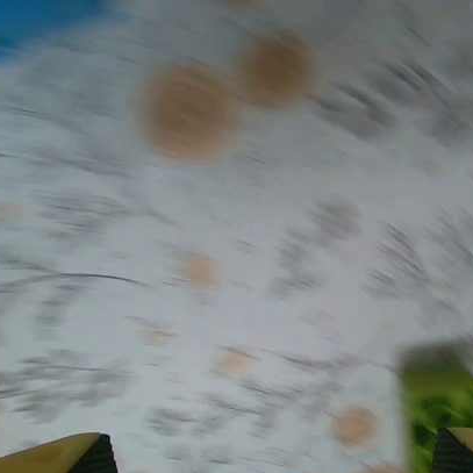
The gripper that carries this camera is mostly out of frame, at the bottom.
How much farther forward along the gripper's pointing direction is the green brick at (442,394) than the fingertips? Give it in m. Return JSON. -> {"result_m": 0.080}
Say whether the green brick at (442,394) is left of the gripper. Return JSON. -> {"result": false}
